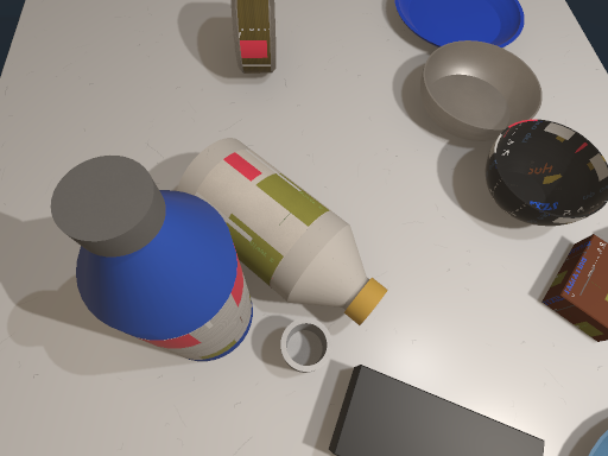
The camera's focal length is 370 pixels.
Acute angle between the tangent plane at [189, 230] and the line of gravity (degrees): 30
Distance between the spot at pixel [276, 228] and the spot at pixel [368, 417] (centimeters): 12.7
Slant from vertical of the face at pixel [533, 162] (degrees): 41
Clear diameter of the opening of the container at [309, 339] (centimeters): 2.6
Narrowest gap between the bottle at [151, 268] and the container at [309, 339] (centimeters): 2.5
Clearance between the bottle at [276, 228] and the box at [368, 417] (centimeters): 2.4
